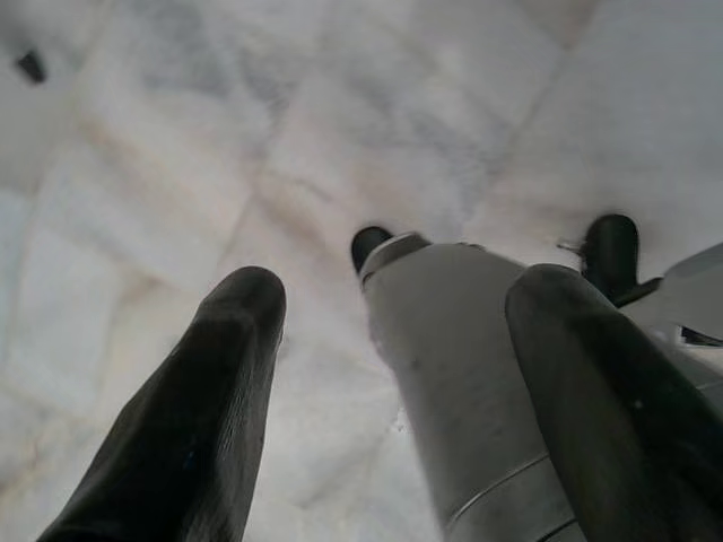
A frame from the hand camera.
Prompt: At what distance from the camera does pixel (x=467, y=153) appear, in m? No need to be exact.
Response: 0.56 m

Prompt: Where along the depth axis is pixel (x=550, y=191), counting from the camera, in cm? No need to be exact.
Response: 56 cm

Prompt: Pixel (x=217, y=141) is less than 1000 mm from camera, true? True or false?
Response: true

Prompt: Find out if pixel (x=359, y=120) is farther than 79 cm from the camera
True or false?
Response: false

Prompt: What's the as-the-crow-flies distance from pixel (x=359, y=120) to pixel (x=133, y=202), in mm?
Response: 312 mm

